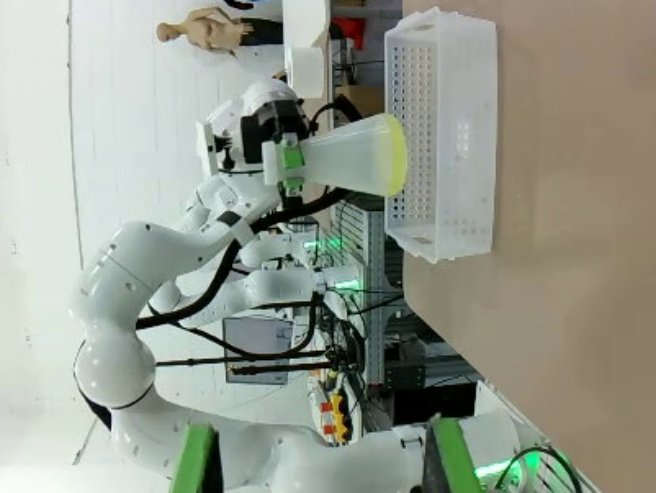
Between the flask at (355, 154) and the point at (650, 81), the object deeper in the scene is the flask at (355, 154).
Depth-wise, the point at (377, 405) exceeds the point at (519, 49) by one hundred eighty-eight centimetres.
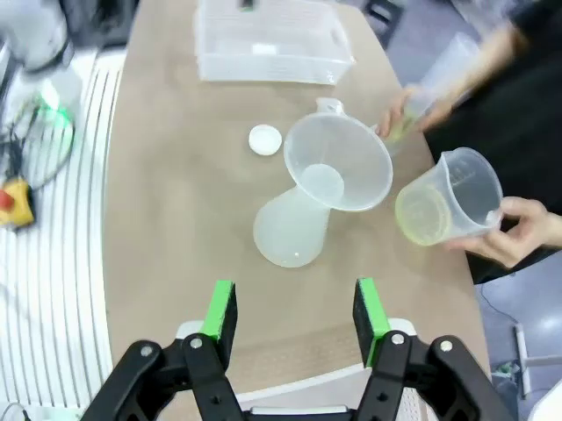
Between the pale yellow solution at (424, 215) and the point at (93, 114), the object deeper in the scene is the point at (93, 114).
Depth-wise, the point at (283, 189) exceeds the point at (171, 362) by thirty-nine centimetres.
